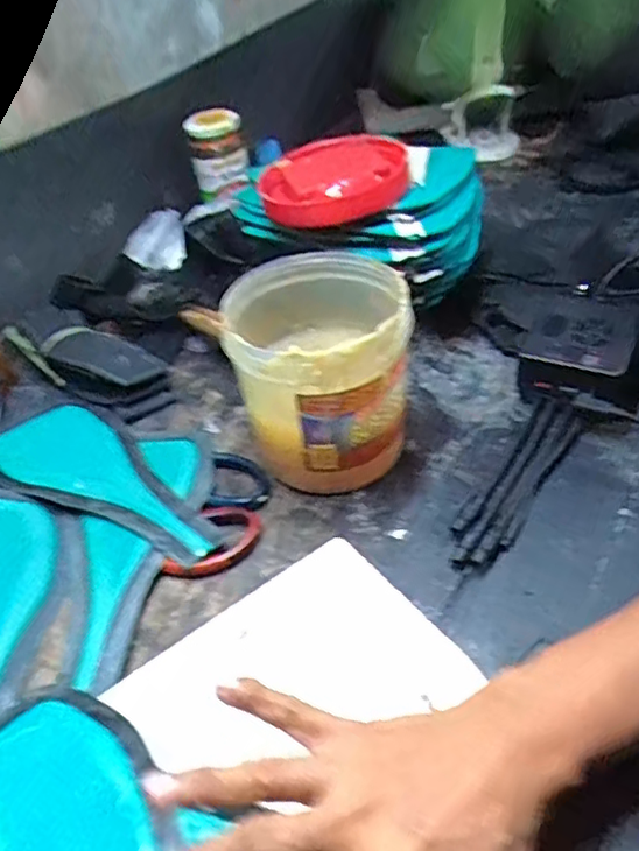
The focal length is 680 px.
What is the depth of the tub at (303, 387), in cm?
48.0
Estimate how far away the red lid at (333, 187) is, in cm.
54.2
